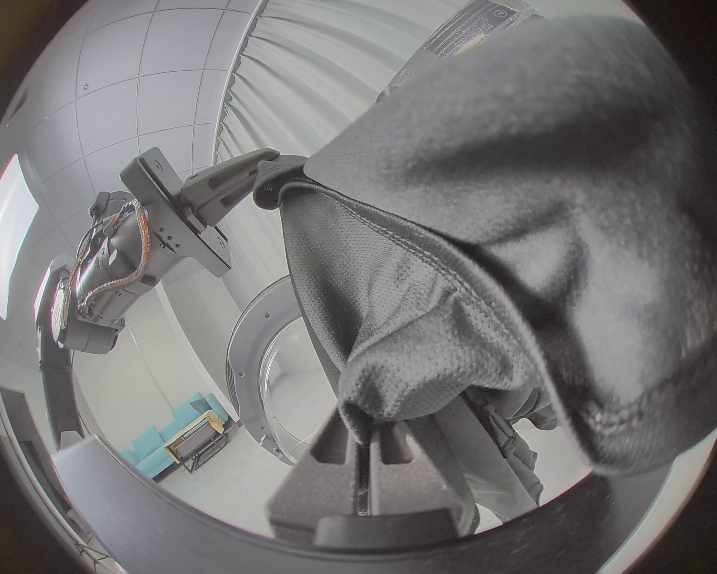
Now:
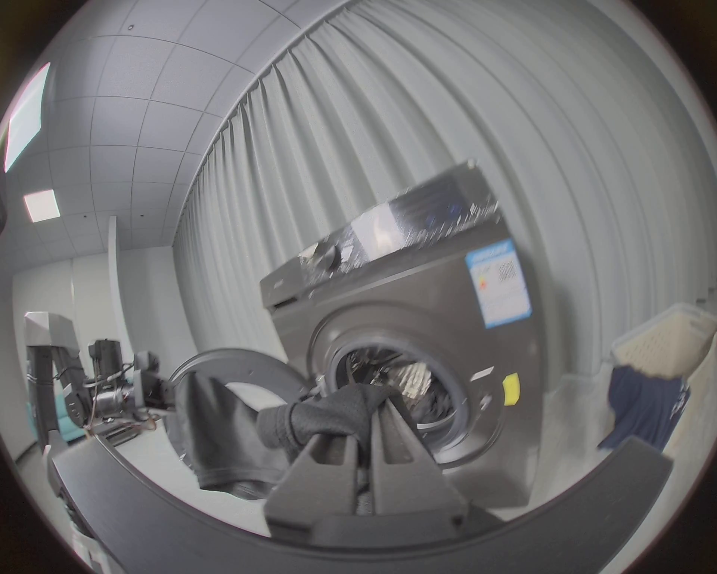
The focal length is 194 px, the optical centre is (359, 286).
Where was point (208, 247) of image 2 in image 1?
[247, 245]
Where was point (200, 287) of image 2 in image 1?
[252, 286]
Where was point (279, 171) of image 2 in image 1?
[291, 134]
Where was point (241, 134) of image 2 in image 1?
[239, 126]
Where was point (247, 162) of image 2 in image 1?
[256, 145]
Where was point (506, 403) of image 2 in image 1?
out of view
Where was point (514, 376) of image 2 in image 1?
out of view
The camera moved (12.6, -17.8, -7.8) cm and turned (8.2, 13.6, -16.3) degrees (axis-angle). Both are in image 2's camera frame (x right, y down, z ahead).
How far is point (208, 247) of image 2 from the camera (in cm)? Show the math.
Same point in image 1: (247, 245)
Lens distortion: too large to triangulate
Depth by eye: about 184.8 cm
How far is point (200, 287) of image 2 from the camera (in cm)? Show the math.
Same point in image 1: (252, 286)
Lens distortion: too large to triangulate
Depth by eye: about 217.2 cm
